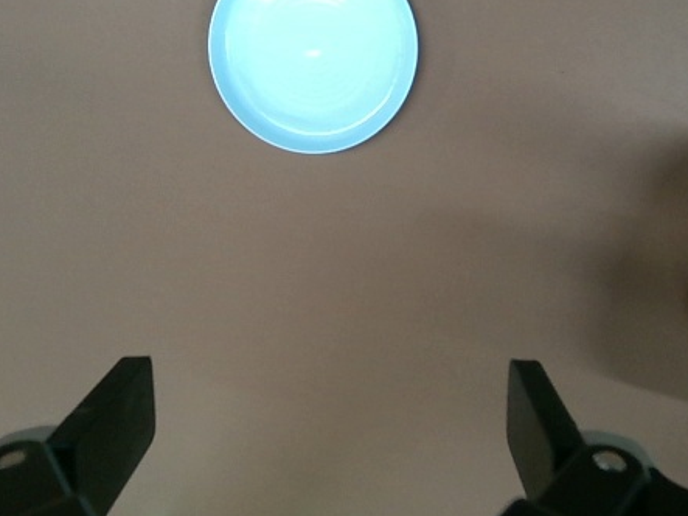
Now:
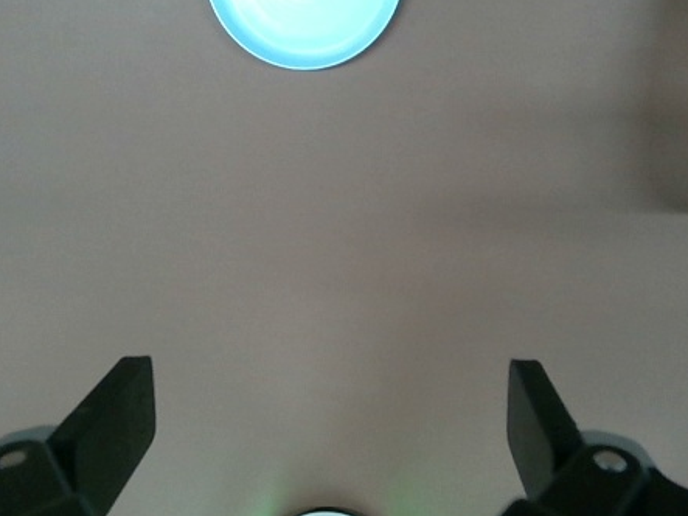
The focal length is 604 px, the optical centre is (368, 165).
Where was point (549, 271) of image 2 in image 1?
[479, 403]
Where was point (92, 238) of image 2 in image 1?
[31, 251]
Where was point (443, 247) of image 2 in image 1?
[381, 354]
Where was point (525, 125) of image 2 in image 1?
[494, 258]
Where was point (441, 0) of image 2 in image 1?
[443, 116]
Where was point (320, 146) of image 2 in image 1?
[284, 224]
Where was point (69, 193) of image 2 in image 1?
[19, 200]
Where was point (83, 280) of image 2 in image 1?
[11, 289]
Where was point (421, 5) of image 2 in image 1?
[422, 115]
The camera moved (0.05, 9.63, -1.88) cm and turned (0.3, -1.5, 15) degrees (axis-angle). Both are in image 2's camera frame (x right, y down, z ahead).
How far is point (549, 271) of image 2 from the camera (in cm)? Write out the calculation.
Match in image 1: (479, 403)
Lens distortion: small
Corrected for the turn = (479, 403) rotated by (-0.3, 1.5, -15) degrees = (554, 369)
Parallax in y = 369 - 271 = 98 px
Pixels from centre = 369 - 165 = 204 px
Depth = (focal length · move down - pixels from centre · move ahead) / parallax = (604 · 9.63 - 204 · (-1.88)) / 98 = (5816.52 - (-383.52)) / 98 = 6200.04 / 98 = 63.3 cm
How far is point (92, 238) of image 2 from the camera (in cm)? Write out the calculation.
Match in image 1: (31, 251)
Lens distortion: small
Corrected for the turn = (31, 251) rotated by (-0.3, 1.5, -15) degrees = (84, 334)
Parallax in y = 334 - 238 = 96 px
Pixels from centre = 334 - 165 = 169 px
Depth = (focal length · move down - pixels from centre · move ahead) / parallax = (604 · 9.63 - 169 · (-1.88)) / 96 = (5816.52 - (-317.72)) / 96 = 6134.24 / 96 = 63.9 cm
